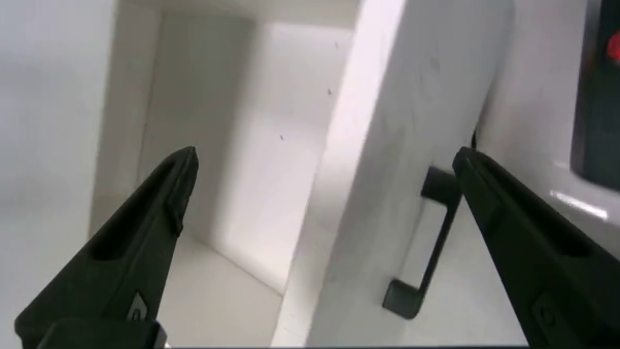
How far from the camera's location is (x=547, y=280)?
0.281ft

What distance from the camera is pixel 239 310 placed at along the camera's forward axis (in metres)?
0.35

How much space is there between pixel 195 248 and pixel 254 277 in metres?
0.10

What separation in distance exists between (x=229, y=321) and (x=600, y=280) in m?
0.32

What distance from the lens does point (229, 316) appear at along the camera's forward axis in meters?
0.34

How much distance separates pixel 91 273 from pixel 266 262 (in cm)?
34.3

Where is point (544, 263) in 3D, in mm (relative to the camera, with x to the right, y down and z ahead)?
(60, 23, 87)

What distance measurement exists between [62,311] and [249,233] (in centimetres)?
35.9

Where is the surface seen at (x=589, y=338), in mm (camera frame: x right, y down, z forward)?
(59, 35, 72)

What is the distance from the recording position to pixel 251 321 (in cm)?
34.2

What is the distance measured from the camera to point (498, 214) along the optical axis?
10.7 centimetres

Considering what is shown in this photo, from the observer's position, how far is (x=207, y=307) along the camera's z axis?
0.35 m

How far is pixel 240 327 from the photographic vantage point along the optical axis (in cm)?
33.1

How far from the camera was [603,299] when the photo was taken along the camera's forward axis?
7.2 cm

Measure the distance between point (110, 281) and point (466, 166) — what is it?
118mm

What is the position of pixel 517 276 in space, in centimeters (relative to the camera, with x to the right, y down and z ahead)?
(6.0, 3.0, 9.8)

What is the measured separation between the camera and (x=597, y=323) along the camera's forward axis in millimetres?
70
